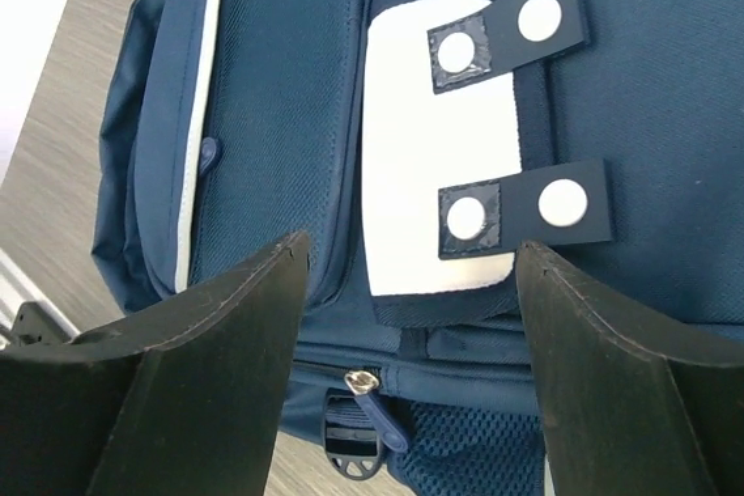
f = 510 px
Operator: Which way must you shift to be aligned with the black buckle at (356, 452): left or right? Answer in a sentence.
Robot: Relative to the end effector, the black buckle at (356, 452) falls on the left.
Operator: How far in the gripper's pointing direction does the bag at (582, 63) lie beyond the fingertips? Answer in a sentence.
Robot: Projected onto the approach axis, the distance from the fingertips to the bag comes to 1.9 in.
Operator: can u tell if the bag is left or right of gripper
Answer in a sentence.
Robot: Compared with the jaws, the bag is off to the right.
Operator: What distance separates the black buckle at (356, 452) from the camera? Answer in a sentence.
Robot: The photo places the black buckle at (356, 452) at a depth of 8.7 in.
